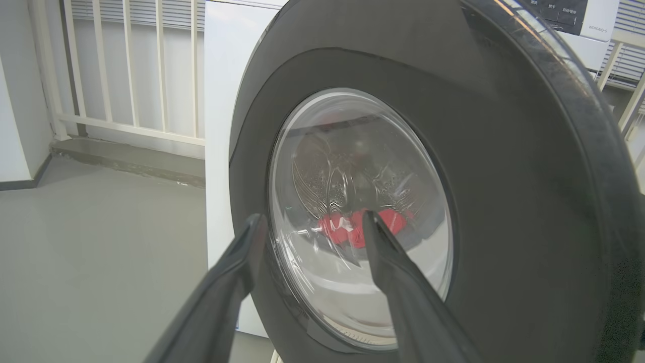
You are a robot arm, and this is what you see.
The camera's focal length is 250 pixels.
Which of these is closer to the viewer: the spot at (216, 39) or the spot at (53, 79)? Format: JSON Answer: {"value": "spot at (216, 39)"}
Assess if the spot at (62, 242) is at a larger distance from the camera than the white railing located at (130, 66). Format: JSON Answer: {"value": false}
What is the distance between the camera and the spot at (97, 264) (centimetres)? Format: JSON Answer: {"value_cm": 73.4}
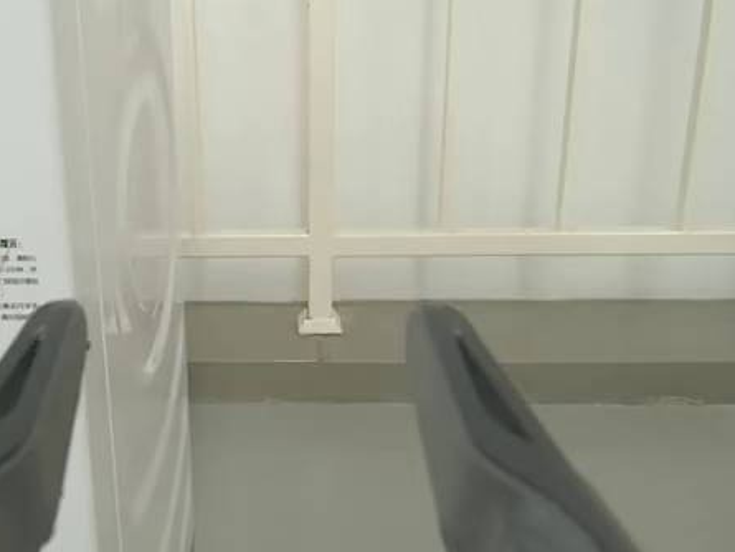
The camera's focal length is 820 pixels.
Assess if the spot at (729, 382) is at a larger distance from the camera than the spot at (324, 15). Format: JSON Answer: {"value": true}
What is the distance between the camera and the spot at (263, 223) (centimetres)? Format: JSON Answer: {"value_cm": 125.4}
